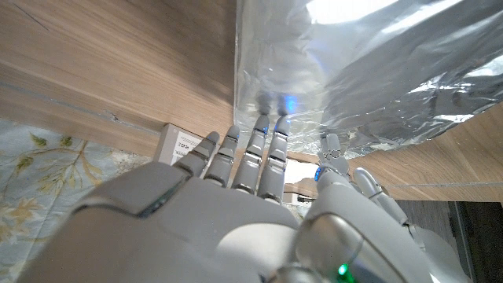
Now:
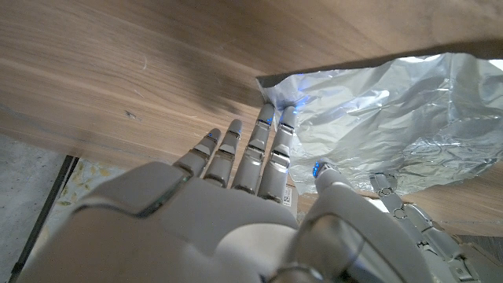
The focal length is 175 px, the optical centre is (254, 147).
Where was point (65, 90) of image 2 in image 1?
out of view
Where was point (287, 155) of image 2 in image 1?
moved
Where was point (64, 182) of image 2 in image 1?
out of view
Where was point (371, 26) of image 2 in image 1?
out of view
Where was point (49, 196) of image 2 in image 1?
out of view
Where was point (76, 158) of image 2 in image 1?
out of view
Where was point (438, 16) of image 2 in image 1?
out of view
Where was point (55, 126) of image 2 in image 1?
out of view
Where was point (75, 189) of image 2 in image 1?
out of view
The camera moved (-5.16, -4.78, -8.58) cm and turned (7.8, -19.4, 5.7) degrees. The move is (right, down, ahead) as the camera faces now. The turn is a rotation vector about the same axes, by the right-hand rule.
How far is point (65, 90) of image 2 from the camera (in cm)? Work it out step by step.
In image 1: out of view, so can't triangulate
Depth ≈ 23.0 cm
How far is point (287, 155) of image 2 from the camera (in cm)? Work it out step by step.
In image 1: it moved, so can't triangulate
Depth ≈ 12.1 cm
